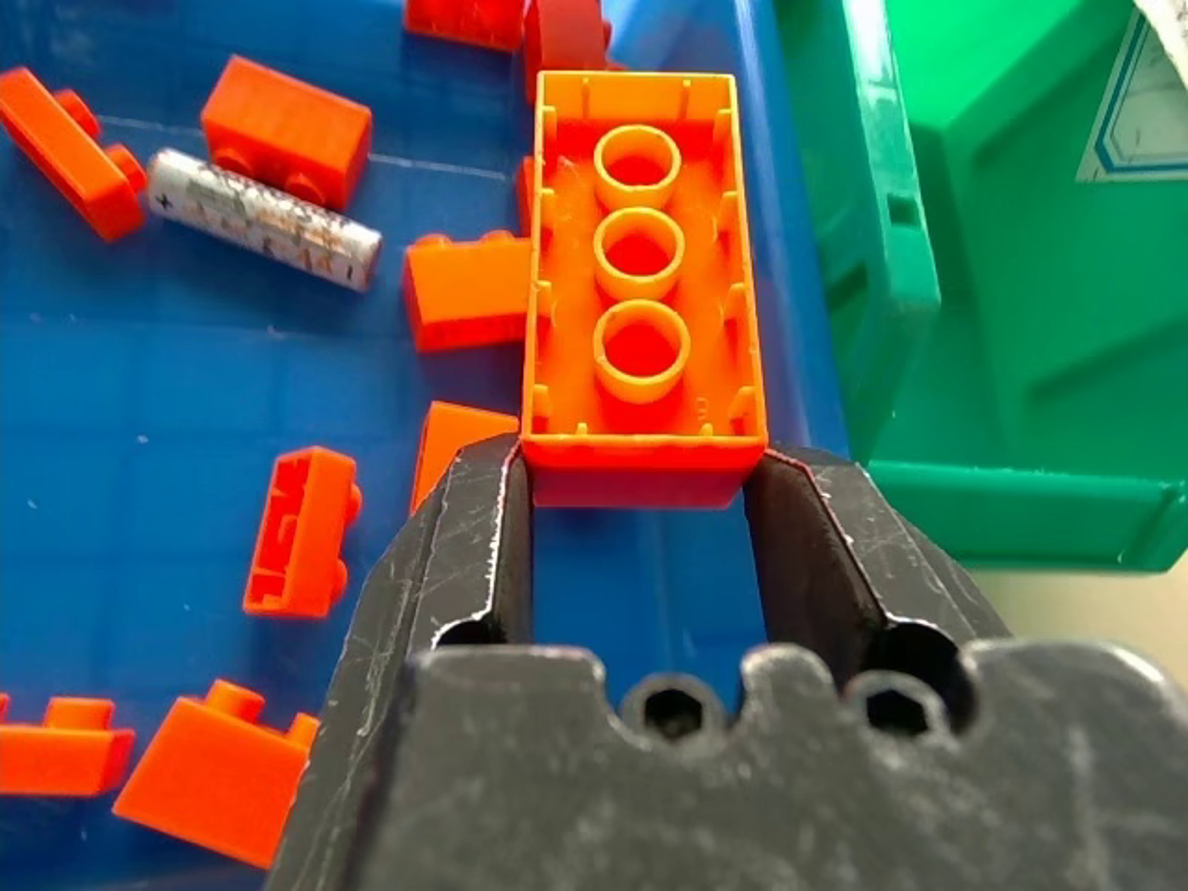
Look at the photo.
I need the length of the battery at (195, 193). In metres, please. A rough figure will do.
Around 0.05 m.
So how far away from us is the battery at (195, 193) in this picture, in metres? A rough figure will do.
Around 0.16 m.
